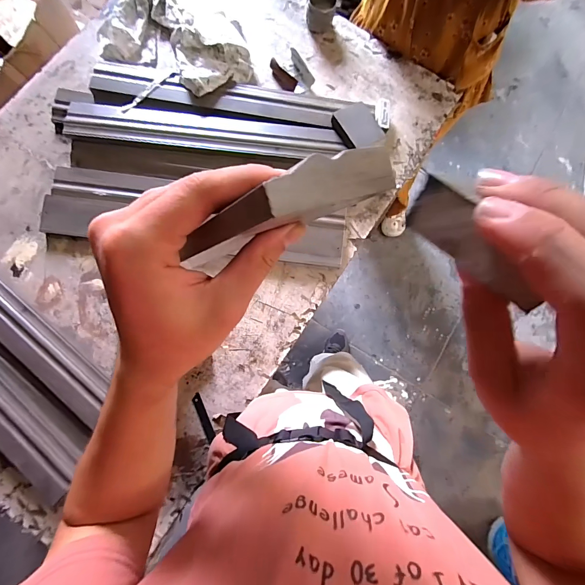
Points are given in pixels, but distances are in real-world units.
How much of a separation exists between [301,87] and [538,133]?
174.6cm

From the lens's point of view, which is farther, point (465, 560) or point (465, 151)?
point (465, 151)

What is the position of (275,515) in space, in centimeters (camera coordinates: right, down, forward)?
(-1.4, 18.3, 26.4)

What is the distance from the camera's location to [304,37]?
0.769 metres

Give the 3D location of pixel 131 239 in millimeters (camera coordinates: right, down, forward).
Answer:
(-68, -22, 135)

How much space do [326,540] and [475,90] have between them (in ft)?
3.312

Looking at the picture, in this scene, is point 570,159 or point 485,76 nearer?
point 485,76

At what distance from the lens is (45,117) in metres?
0.724

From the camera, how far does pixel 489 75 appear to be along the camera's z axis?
2.566 feet

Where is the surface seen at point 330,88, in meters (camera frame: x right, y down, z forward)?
(0.089, -0.471, 0.747)

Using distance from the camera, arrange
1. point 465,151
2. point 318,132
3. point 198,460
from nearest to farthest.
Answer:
point 198,460, point 318,132, point 465,151

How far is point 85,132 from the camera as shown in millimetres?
672

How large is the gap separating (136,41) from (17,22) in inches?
39.71

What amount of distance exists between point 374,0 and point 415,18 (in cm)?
13.2

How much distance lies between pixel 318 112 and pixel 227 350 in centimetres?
52.6

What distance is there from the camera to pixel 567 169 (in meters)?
1.733

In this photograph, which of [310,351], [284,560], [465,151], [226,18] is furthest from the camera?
[465,151]

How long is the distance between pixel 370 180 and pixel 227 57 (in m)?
0.740

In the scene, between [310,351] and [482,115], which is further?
[482,115]

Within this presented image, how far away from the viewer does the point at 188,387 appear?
0.620 meters

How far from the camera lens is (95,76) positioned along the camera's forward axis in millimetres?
695

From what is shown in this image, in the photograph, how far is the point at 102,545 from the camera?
0.823ft

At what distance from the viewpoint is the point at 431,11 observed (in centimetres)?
66.7
